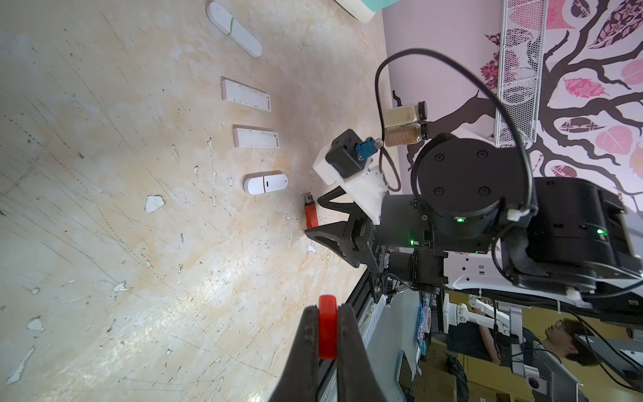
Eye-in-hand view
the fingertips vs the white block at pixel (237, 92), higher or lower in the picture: Lower.
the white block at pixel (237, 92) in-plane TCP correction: Left 0.085 m, up 0.070 m.
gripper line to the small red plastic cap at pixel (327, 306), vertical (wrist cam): Up 0.010 m.
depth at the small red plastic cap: 0.090 m.
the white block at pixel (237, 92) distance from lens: 0.222 m.
